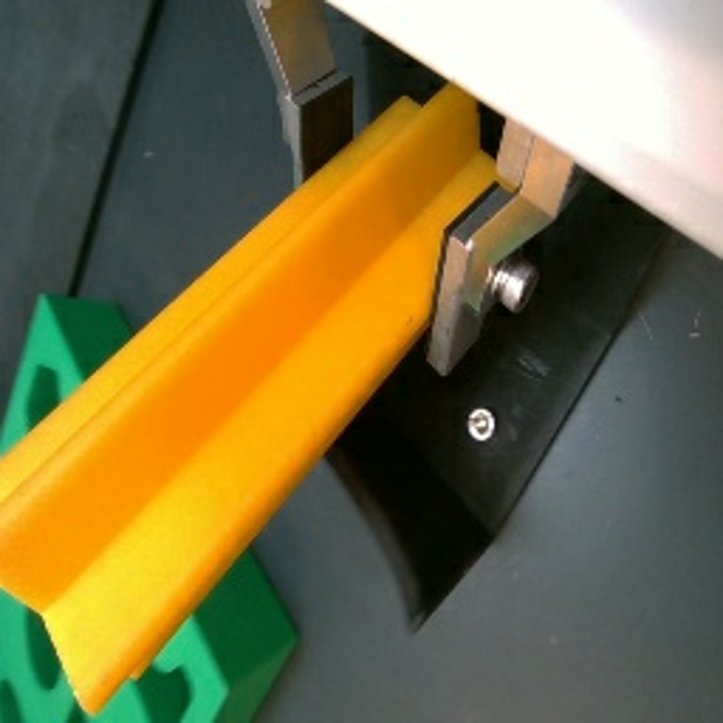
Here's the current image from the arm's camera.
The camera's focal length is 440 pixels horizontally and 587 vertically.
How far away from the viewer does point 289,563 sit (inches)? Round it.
It's 9 in away.
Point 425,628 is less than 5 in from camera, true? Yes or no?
No
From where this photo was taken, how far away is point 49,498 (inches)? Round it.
Roughly 4 in from the viewpoint.
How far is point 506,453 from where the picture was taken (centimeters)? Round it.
Roughly 17 cm.
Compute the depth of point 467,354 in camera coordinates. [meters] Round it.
Maybe 0.18 m.
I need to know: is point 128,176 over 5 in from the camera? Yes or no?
Yes
